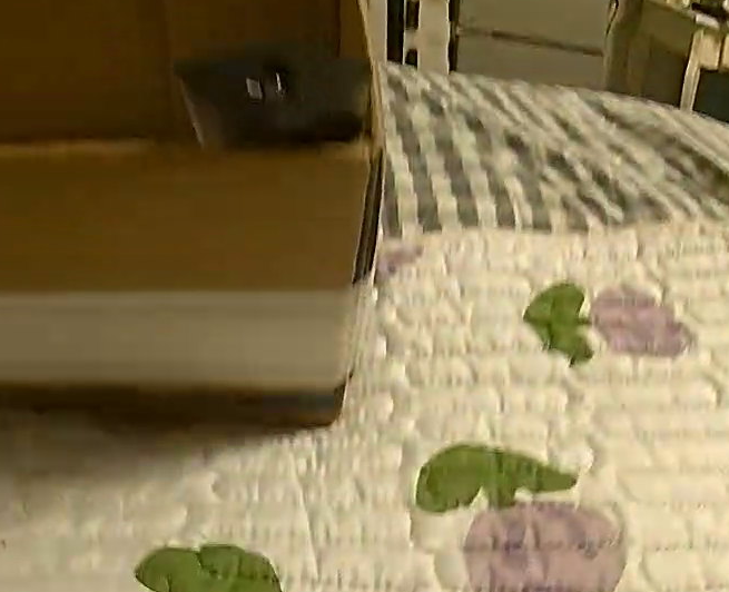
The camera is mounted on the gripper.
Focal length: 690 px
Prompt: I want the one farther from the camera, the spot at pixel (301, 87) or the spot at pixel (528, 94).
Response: The spot at pixel (528, 94) sits farther back.

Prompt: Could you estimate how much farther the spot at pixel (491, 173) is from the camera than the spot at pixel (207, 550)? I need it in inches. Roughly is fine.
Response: Around 7 inches deeper.

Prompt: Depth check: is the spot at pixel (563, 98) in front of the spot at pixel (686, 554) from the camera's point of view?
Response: No.

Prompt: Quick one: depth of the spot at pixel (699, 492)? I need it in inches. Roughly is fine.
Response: I'd estimate 8 inches.

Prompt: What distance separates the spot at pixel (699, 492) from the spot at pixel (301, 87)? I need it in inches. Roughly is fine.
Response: It comes to 6 inches.

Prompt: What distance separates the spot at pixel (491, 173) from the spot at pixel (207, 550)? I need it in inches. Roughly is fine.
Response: approx 10 inches

